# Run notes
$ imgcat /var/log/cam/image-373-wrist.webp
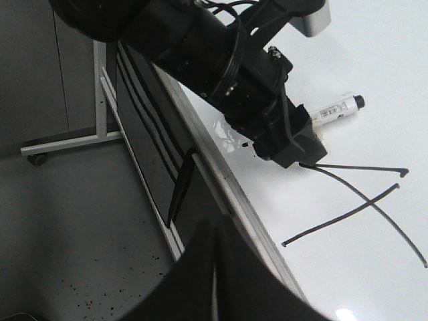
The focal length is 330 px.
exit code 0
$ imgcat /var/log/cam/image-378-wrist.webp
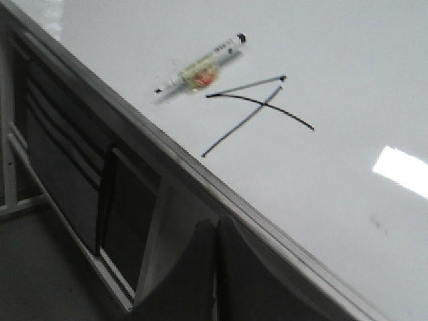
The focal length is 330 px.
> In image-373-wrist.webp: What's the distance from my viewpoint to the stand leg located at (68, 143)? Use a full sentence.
Measured from the camera, the stand leg located at (68, 143) is 130.5 centimetres away.
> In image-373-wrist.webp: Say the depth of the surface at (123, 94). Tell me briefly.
The depth of the surface at (123, 94) is 82.1 centimetres.
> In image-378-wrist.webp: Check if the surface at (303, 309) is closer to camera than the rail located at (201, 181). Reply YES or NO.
YES
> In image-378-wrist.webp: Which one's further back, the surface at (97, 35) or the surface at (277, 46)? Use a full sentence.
Looking at the surface at (97, 35) and the surface at (277, 46), the one further back is the surface at (97, 35).
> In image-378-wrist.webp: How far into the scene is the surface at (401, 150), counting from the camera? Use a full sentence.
Looking through the camera, the surface at (401, 150) is about 30.8 centimetres away.
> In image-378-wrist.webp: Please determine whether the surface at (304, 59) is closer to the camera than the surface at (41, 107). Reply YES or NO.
YES
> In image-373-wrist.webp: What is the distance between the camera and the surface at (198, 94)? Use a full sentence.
The camera sees the surface at (198, 94) at a depth of 26.1 centimetres.
